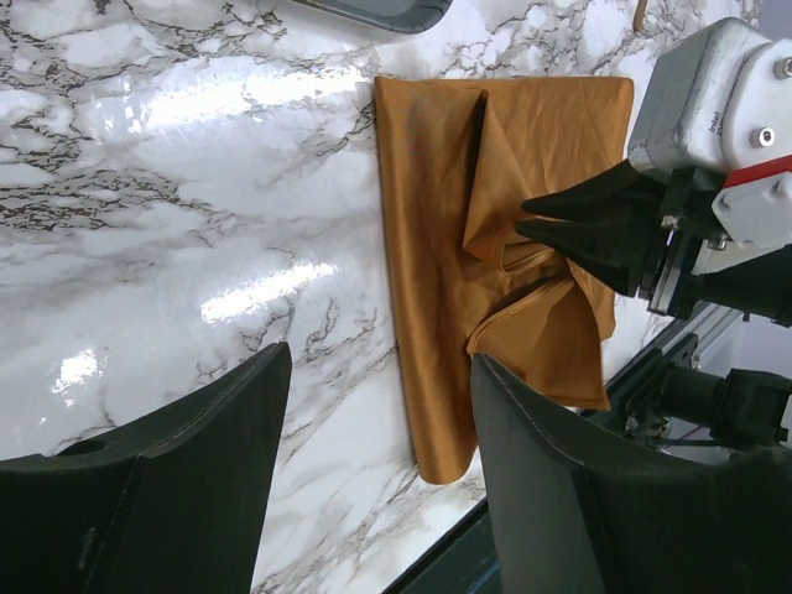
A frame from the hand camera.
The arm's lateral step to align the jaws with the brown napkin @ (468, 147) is 5.0 cm right.
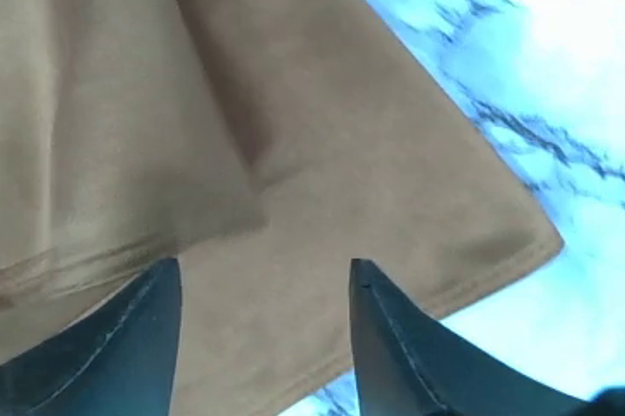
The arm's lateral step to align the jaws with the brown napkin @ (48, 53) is 6.0 cm left.
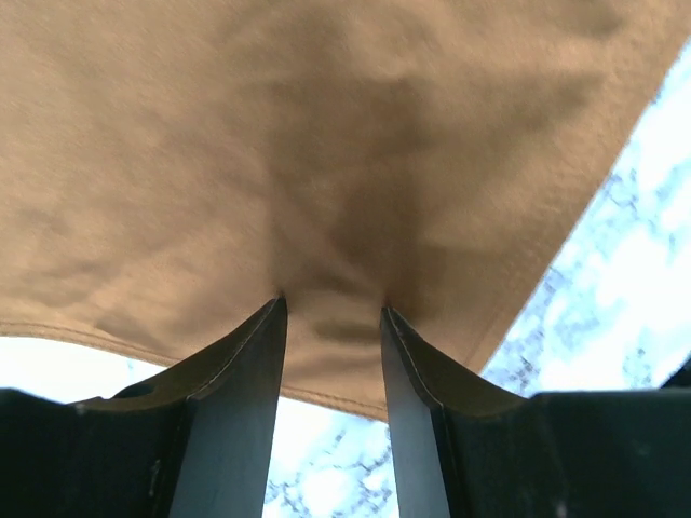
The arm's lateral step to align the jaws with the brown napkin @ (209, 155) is 3.5 cm left.
